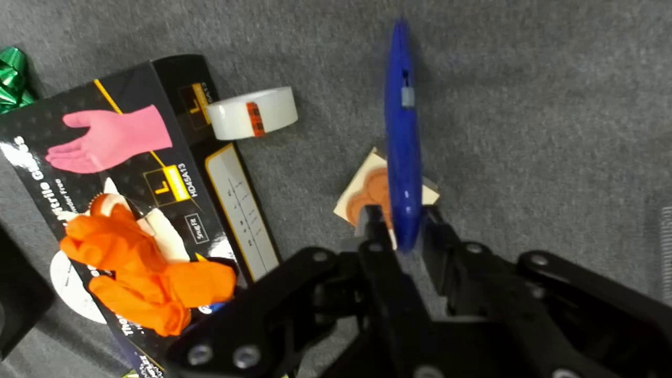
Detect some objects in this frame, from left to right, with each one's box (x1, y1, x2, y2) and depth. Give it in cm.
1. orange rubber glove: [60, 198, 236, 336]; 25.2 cm
2. clear ruler: [205, 143, 279, 281]; 26.3 cm
3. white tape roll: [207, 87, 298, 140]; 22.6 cm

